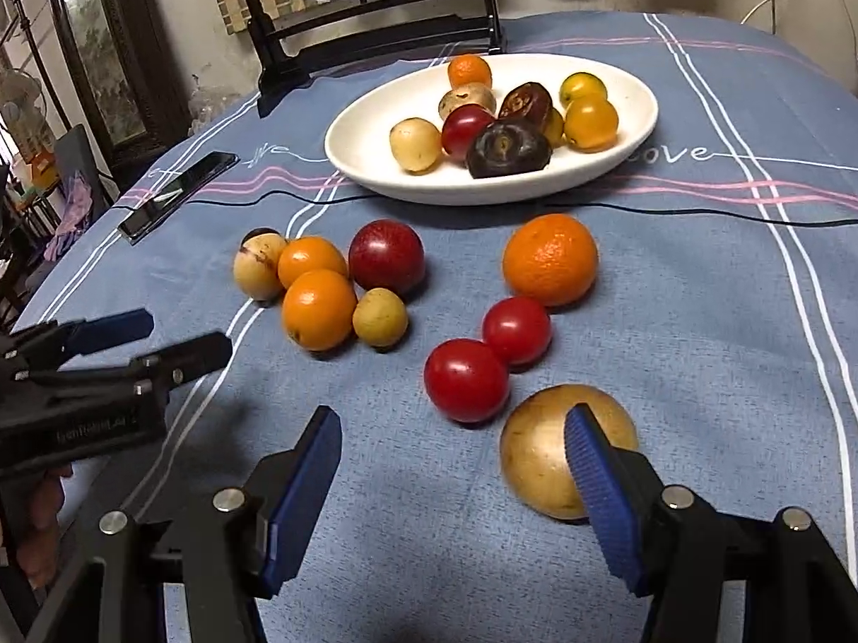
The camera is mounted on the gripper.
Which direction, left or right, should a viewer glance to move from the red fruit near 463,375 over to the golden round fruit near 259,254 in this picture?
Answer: left
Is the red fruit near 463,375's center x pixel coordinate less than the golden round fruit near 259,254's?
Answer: no
